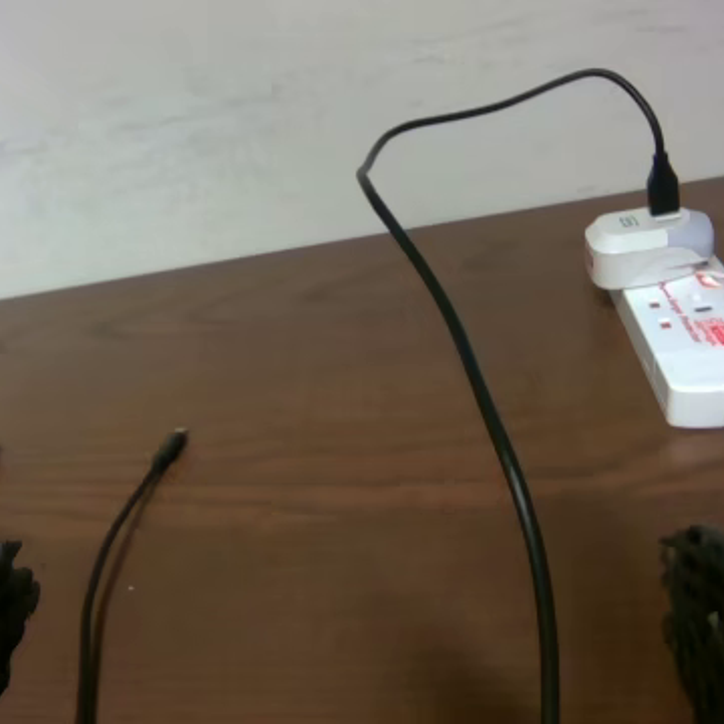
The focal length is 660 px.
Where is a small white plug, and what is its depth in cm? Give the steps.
Position in the image: (646, 250)
Edges: (589, 252), (713, 243)
Apparent span = sqrt((713 - 589)^2 + (252 - 243)^2) = 124 px
True span ≈ 7.0 cm
Depth = focal length * true span / apparent span = 660 * 7.0 / 124 = 37.3 cm
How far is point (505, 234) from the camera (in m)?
0.552
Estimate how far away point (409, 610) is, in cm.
27.5
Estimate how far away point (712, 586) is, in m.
0.085
